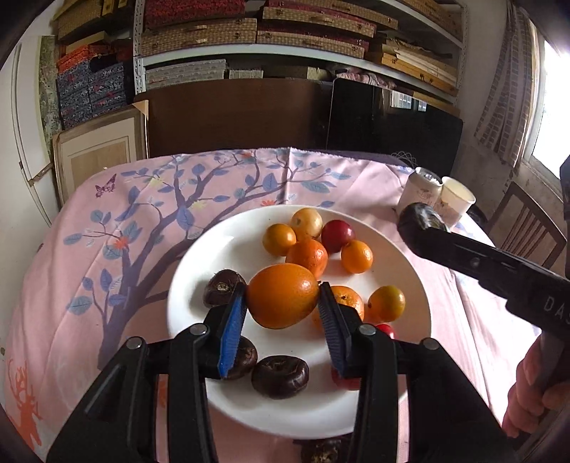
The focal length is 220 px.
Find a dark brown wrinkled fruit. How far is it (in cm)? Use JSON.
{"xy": [280, 376], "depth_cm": 12.4}
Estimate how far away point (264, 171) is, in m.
0.386
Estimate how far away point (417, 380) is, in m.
0.052
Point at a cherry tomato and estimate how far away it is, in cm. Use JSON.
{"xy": [351, 385], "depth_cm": 13.0}
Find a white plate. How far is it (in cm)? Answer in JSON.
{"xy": [323, 412], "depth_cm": 12.3}
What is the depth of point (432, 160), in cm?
106.8
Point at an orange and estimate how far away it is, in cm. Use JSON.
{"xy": [281, 295], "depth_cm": 10.3}
